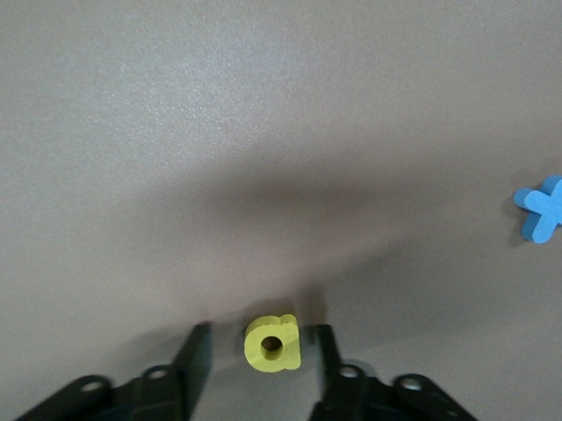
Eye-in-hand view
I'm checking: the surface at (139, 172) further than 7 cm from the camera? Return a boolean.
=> True
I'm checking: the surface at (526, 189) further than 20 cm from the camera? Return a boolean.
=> False
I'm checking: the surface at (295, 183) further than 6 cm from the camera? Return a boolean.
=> True
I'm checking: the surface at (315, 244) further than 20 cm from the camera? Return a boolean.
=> False
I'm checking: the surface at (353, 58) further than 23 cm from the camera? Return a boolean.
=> False
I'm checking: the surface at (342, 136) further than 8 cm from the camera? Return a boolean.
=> True
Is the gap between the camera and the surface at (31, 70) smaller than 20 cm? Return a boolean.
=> True
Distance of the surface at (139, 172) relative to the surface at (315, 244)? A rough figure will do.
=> 8 cm
